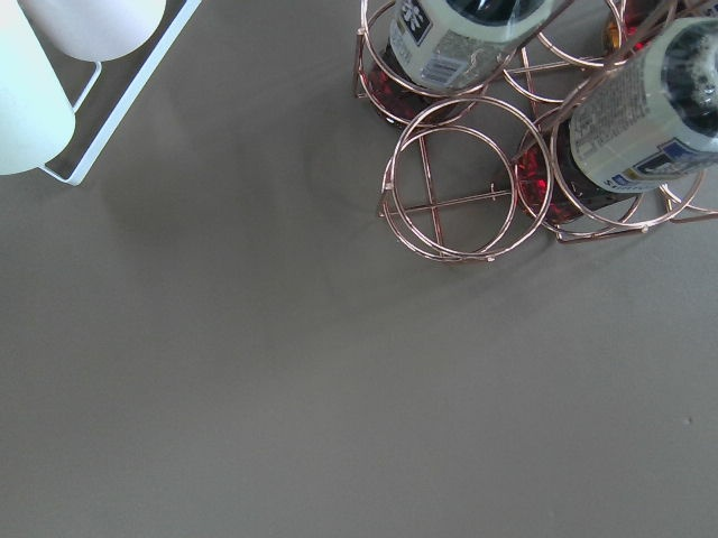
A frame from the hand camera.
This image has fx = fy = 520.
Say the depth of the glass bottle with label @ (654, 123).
21.9 cm
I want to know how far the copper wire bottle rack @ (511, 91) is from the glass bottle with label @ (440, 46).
18.3 cm
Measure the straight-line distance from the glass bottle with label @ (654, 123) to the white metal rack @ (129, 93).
33.8 cm
